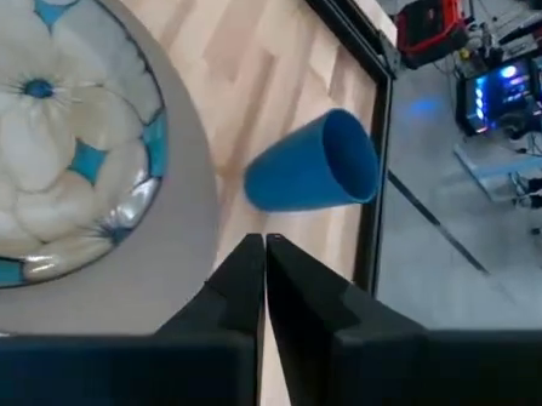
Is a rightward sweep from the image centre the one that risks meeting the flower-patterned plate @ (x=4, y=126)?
no
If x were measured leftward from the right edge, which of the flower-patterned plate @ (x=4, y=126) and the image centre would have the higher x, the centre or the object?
the object
